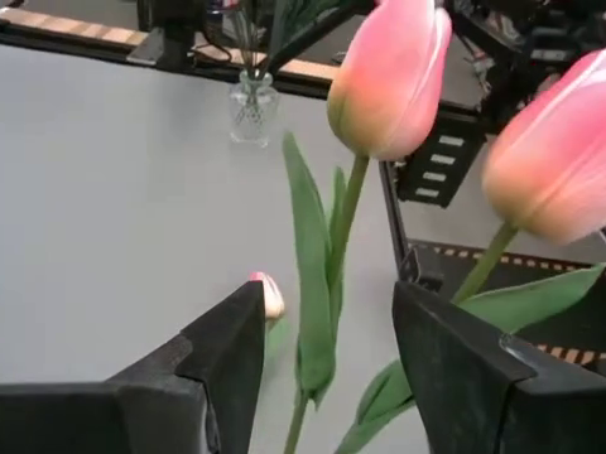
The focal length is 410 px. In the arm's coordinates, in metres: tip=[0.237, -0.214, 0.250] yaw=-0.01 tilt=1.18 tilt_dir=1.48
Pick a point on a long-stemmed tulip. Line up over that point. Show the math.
Long-stemmed tulip: at (386, 83)
Spot straight below the gripper: below the image
Gap right in the image: about 0.005 m
Gap up in the image: about 0.035 m
Image right, in the arm's axes = (cos(yaw), sin(yaw)) = (cos(-0.01), sin(-0.01)) = (1.000, -0.010)
Image up, in the arm's axes = (-sin(yaw), cos(yaw)) = (0.010, 1.000)
Move = gap right * image right + gap up * image up = 0.005 * (1.000, -0.010) + 0.035 * (0.010, 1.000) = (0.005, 0.035) m
New position = tip + move = (0.237, -0.214) + (0.005, 0.035) = (0.242, -0.179) m
Distance to move = sqrt(0.005^2 + 0.035^2) = 0.035 m
Lined up before the move (within 0.02 m)? 0.035 >= 0.02, so no
